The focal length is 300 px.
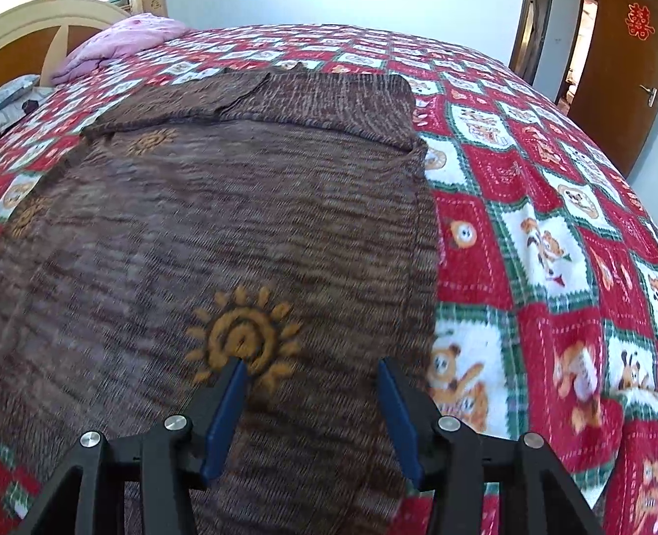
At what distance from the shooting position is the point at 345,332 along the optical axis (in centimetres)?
13.0

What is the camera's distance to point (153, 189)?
0.186 m

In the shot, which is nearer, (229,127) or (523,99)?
(229,127)

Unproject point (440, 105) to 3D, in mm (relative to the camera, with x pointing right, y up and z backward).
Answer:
(145, 209, -331)

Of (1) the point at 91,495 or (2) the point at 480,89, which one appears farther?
(2) the point at 480,89

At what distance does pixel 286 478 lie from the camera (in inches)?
3.62

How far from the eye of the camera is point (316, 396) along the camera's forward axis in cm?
11.2

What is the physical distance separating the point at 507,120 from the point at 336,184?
12.86 inches

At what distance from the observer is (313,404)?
11.1cm

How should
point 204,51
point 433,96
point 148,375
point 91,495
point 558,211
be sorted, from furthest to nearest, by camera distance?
1. point 204,51
2. point 433,96
3. point 558,211
4. point 148,375
5. point 91,495

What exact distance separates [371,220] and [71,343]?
0.185 metres

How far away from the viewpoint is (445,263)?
0.161 meters

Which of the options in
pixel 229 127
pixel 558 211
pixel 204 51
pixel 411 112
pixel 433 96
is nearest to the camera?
pixel 558 211

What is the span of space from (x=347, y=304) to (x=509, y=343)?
0.087 m

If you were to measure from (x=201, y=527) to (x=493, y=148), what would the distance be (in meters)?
0.362

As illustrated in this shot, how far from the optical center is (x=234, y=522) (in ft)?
0.254

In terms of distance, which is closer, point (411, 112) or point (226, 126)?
point (226, 126)

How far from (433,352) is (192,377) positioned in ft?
0.355

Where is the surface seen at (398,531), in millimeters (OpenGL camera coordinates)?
(29, -100, -81)

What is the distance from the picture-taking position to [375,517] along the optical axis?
84 millimetres

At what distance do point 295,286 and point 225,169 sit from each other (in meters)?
0.112

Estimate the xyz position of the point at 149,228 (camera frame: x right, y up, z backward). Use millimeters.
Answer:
(-110, 26, -163)

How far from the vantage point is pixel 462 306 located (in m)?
0.145
